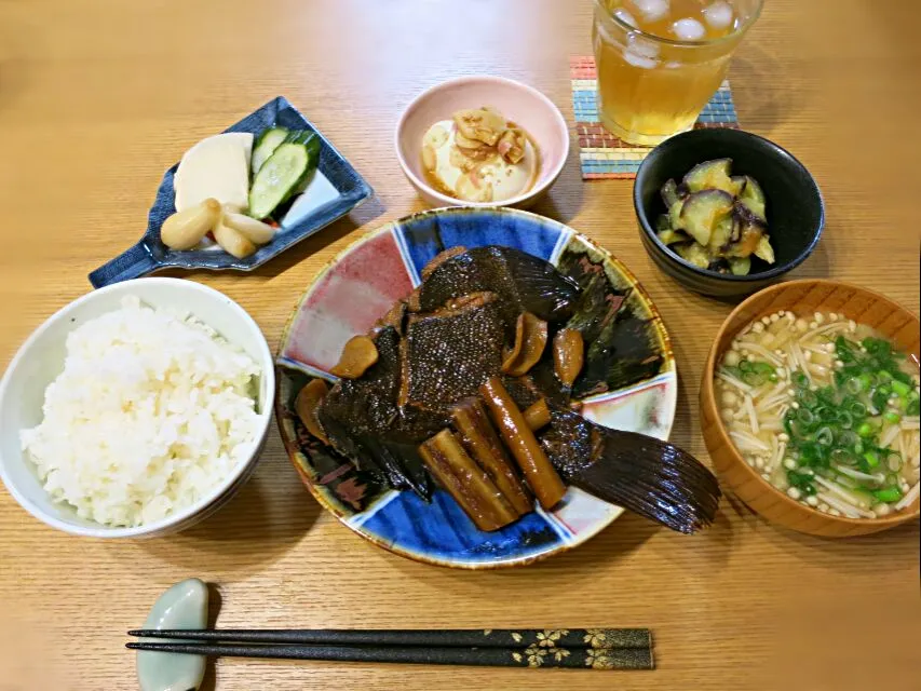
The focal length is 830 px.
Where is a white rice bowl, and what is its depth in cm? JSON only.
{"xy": [144, 416], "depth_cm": 37.6}
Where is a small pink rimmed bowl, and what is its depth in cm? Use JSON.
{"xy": [478, 97], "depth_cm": 51.5}
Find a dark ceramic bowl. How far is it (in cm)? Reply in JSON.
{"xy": [775, 185], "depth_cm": 44.1}
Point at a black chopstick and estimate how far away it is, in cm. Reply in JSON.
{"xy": [430, 653], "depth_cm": 35.9}
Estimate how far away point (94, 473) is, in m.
0.361
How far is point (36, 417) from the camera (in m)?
0.386
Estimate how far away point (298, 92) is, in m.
0.561
